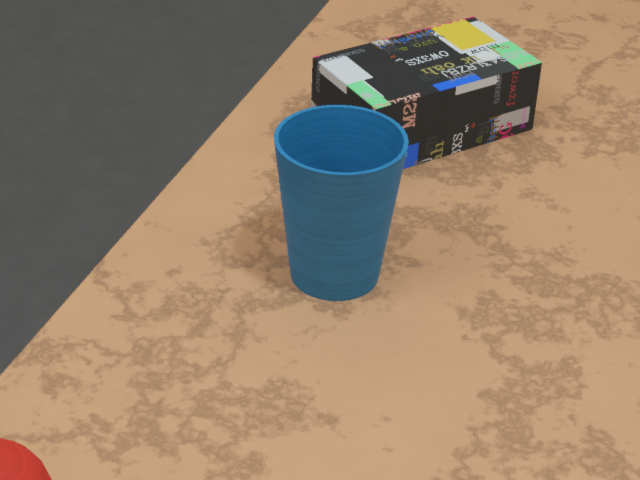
depth of the cup at [338, 204]
No need to be exact.
=> I'd say 89 centimetres.
How far is the cup at [338, 204] from point [606, 32]? No need to be exact.
=> approx 51 centimetres
For this photo, is point [452, 34] or point [581, 424] closer to the camera?
=> Point [581, 424], by the look of it.
What depth would a depth sensor at the camera report for the box at [436, 86]? No need to be exact.
=> It's 107 centimetres away.
